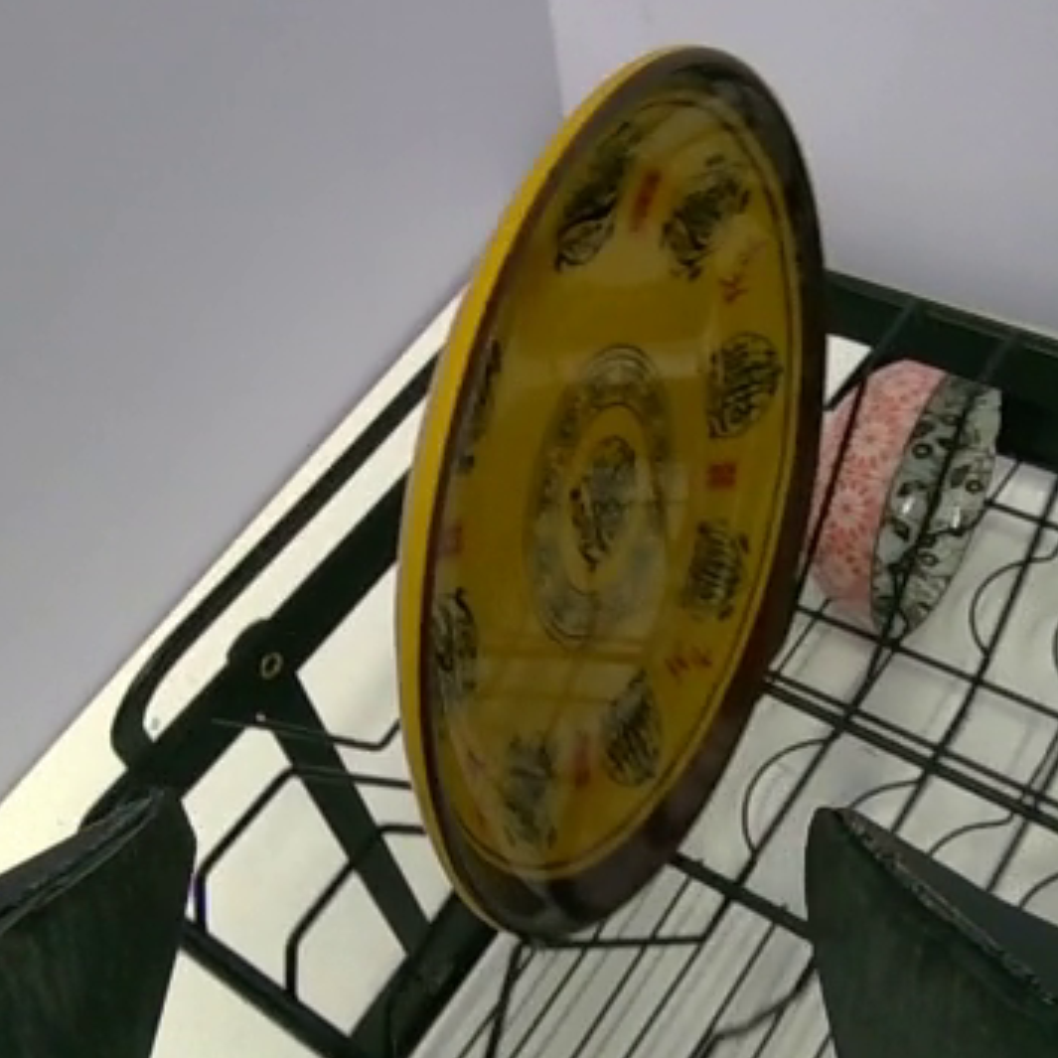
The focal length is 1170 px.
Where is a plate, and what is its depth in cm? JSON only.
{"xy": [615, 460], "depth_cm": 21.3}
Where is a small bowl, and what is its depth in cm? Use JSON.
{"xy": [925, 412], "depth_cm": 42.5}
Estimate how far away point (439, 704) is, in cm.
16.4
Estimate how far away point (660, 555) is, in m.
0.241
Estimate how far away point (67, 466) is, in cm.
48.8
